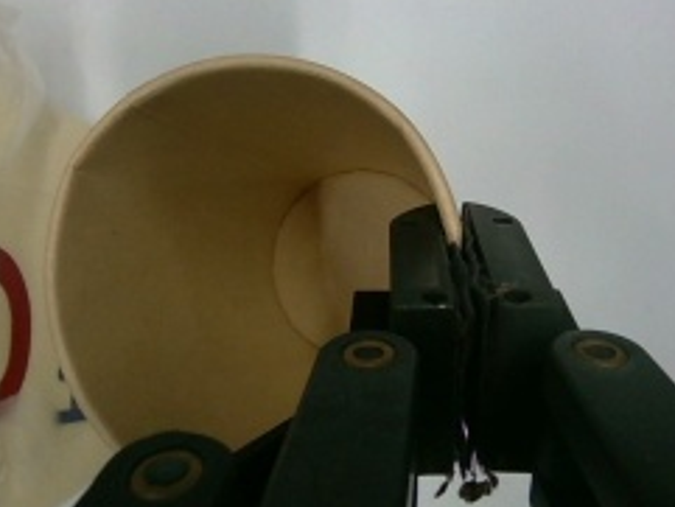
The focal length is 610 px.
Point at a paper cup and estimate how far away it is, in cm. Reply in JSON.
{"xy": [250, 169], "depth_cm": 16.9}
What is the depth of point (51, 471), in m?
0.179
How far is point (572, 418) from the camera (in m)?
0.067
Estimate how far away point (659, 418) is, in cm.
6.2
